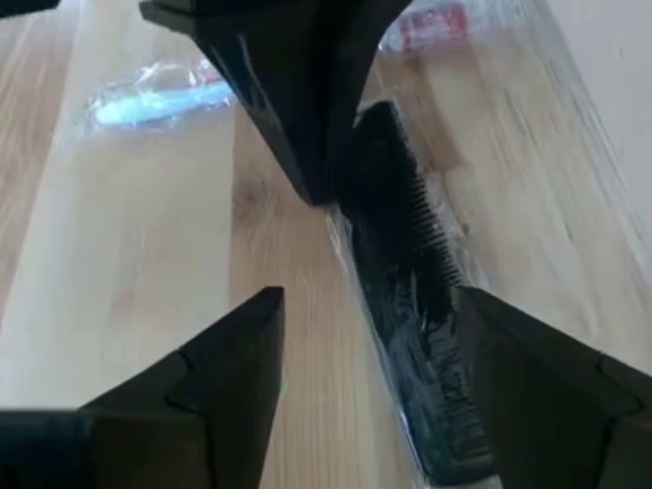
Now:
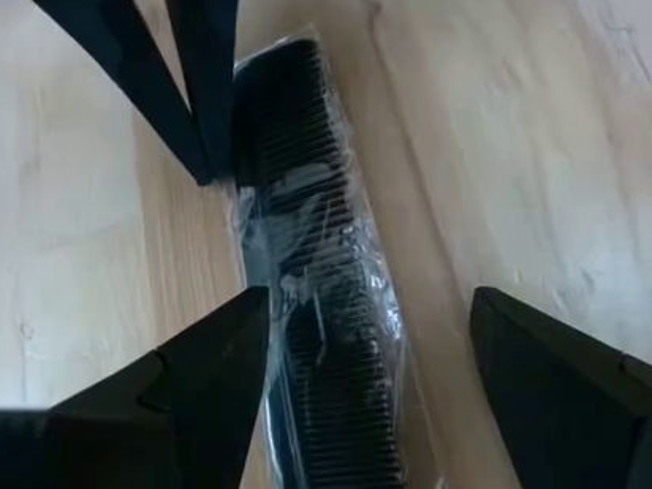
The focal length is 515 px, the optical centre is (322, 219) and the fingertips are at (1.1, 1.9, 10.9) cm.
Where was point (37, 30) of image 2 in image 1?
[153, 170]
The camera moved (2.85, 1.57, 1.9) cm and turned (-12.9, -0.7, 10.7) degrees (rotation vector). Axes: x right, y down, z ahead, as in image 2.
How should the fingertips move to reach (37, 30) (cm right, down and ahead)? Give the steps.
Same point in image 1: (153, 170)
Lens distortion: small
With the camera's turn undone = (153, 170) rotated by (12.9, 0.7, -10.7) degrees = (136, 83)
Disparity in x = 136 - 37 = 99 px
Pixels from centre = 136 - 322 = -186 px
Depth = (focal length · move right - pixels from centre · move ahead) / disparity = (515 · 2.85 - (-186) · 1.9) / 99 = (1467.75 - (-353.4)) / 99 = 1821.15 / 99 = 18.4 cm
Right of the camera = (x - centre x) · depth / focal length = (37 - 322) · 18.4 / 515 = -10.2 cm
Down from the camera = (y - centre y) · depth / focal length = (30 - 219) · 18.4 / 515 = -6.8 cm
From the fingertips = (right, down, depth) - fingertips = (-10.2, -6.8, 18.4) - (1.1, 1.9, 10.9) = (-11.3, -8.7, 7.5) cm
Between the fingers? no
